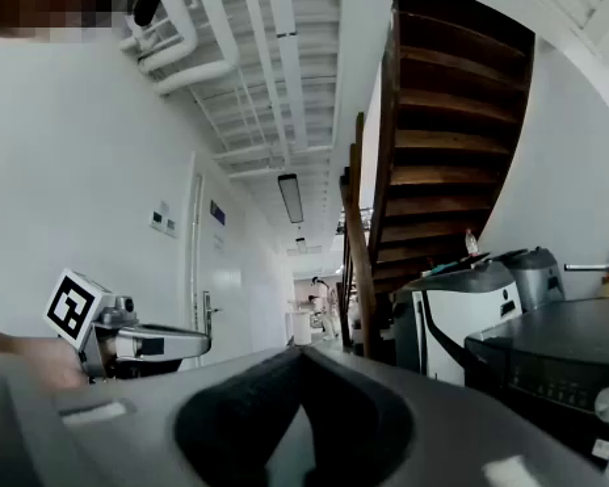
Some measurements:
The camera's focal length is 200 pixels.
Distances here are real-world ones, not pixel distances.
Please give distance of the spot at pixel (259, 332) from the spot at pixel (225, 319). A rough figure will do. Don't use digits. -> Eighty-seven centimetres
is the camera less than 300 centimetres away from the spot at pixel (298, 173) -> Yes
Where along the depth axis is the spot at pixel (259, 332), counting from the camera? A rough figure will do. Don't use digits. -> Two hundred nineteen centimetres
Judge whether the spot at pixel (398, 234) lies more than 300 centimetres away from the camera. -> No
From this vantage point, how far off is the spot at pixel (173, 120)? A rough figure will do. Don't use digits. -> One hundred seven centimetres
What distance separates the spot at pixel (225, 319) from the camera? A rough figure will do. Don't use digits. -> One hundred forty-six centimetres
